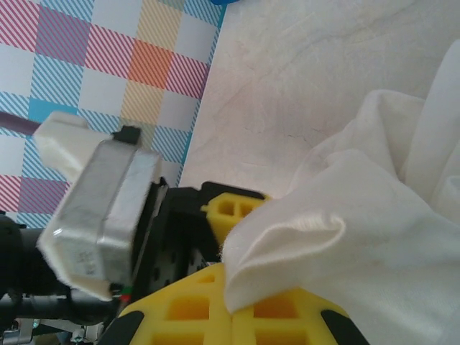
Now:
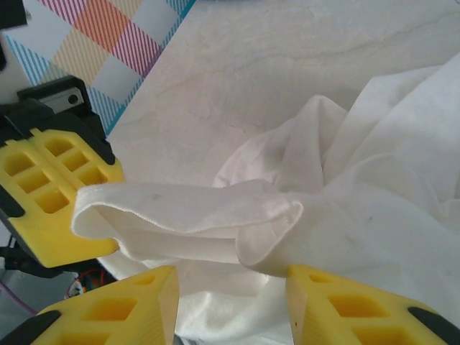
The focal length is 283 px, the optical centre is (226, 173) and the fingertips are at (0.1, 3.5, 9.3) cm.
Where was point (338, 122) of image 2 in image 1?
[411, 119]
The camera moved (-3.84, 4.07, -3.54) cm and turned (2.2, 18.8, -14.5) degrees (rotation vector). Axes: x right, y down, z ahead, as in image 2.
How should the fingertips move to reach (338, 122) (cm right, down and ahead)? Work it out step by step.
Match in image 1: (411, 119)
Lens distortion: small
With the camera's turn undone = (411, 119) rotated by (-2.2, -18.8, 14.5) degrees = (304, 167)
Parallax in y = 167 - 122 = 45 px
Pixels from centre = 167 - 173 = -6 px
Depth = (focal length × move down - pixels from centre × move ahead) / parallax = (283 × 4.07 - (-6) × (-3.54)) / 45 = (1151.81 - 21.24) / 45 = 1130.57 / 45 = 25.1 cm
Right of the camera = (x - centre x) × depth / focal length = (338 - 226) × 25.1 / 283 = 9.9 cm
Down from the camera = (y - centre y) × depth / focal length = (122 - 173) × 25.1 / 283 = -4.5 cm
Offset = (right, down, depth) - fingertips = (9.9, -4.5, 25.1) - (0.1, 3.5, 9.3) = (9.8, -8.0, 15.8) cm
Is that point where the fingertips would close? no
